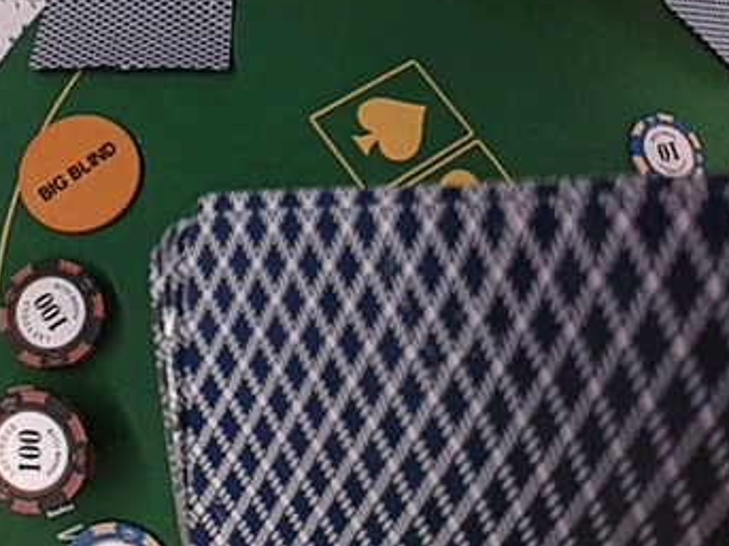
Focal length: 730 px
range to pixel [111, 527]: 230 mm.
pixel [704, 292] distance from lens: 40 mm.
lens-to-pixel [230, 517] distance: 66 mm.
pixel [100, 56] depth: 275 mm.
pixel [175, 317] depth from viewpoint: 68 mm.
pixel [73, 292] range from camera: 243 mm.
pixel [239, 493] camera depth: 65 mm.
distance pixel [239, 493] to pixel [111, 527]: 194 mm.
